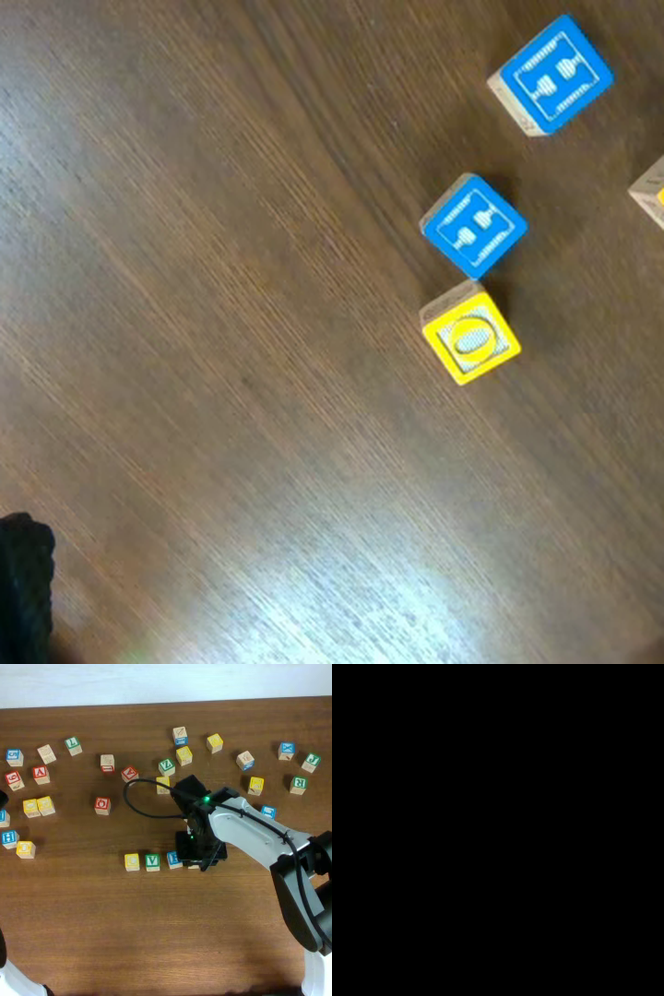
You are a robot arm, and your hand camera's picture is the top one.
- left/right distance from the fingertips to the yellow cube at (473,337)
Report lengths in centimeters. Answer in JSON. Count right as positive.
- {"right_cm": 5.2}
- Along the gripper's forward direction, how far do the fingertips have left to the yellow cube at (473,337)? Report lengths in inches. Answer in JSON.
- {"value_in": 5.9}
